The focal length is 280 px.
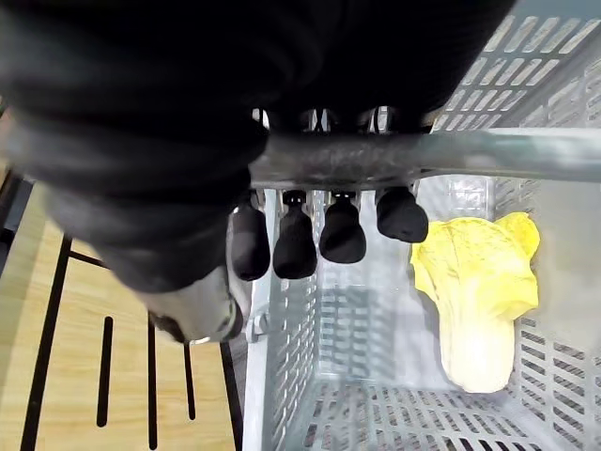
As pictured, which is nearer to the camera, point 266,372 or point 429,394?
point 266,372

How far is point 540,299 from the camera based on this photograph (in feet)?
0.843

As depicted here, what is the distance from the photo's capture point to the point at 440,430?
0.825ft

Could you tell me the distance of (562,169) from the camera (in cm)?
8.5

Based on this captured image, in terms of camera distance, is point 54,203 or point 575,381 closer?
point 54,203

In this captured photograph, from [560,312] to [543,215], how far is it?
84 mm

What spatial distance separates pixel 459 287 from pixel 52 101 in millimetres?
317

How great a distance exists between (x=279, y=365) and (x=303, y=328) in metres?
0.073

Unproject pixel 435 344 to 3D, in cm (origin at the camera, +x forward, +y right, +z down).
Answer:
(33.2, 16.6, 12.5)

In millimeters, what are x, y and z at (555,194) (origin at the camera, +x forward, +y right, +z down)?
(234, 218, -36)

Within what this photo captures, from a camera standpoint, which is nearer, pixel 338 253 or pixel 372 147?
pixel 372 147

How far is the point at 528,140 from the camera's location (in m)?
0.083

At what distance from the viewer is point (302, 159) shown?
0.094 m

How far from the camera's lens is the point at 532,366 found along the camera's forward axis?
26.3 centimetres

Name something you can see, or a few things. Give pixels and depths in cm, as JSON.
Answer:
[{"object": "basket handle", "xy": [450, 154], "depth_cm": 8.8}]

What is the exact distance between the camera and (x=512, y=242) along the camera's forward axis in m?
0.265

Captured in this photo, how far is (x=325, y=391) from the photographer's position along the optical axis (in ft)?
1.031

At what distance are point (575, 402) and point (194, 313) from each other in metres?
0.307
